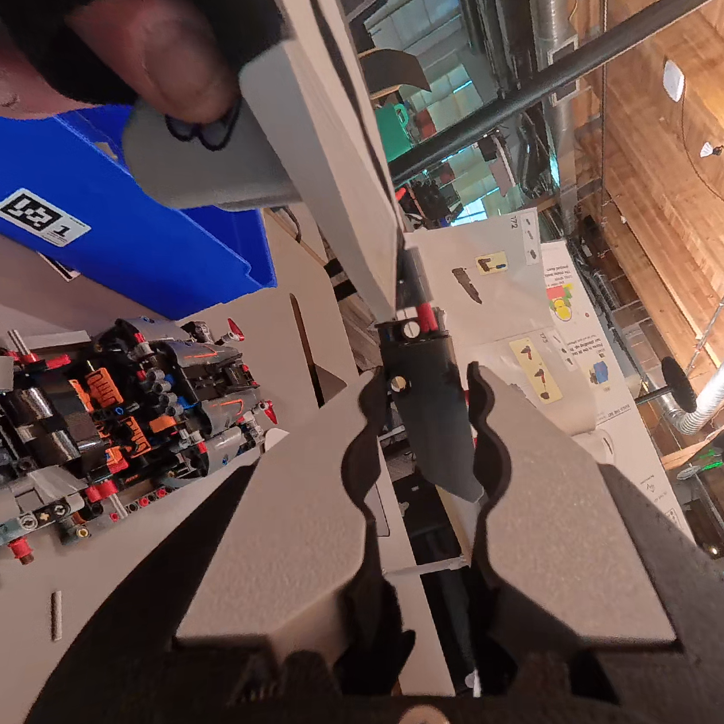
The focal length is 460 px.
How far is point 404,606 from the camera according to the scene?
57.4cm

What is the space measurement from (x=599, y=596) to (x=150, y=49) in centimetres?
13.3

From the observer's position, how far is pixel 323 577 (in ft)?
0.224

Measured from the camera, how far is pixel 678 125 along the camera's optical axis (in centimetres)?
453.2

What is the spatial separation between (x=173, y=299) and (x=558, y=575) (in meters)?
0.412

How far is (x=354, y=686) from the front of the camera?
0.379 meters

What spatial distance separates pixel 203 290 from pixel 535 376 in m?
0.325

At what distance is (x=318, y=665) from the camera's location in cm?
5.6

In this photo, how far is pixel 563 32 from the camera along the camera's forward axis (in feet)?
16.586

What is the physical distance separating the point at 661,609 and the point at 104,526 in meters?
0.307

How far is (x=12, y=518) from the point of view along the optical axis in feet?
0.712

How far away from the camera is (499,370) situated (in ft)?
1.505

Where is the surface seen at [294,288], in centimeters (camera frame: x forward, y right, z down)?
(74.8, -9.6, -10.4)

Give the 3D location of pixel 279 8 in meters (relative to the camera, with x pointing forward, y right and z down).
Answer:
(0.100, -0.014, -0.066)
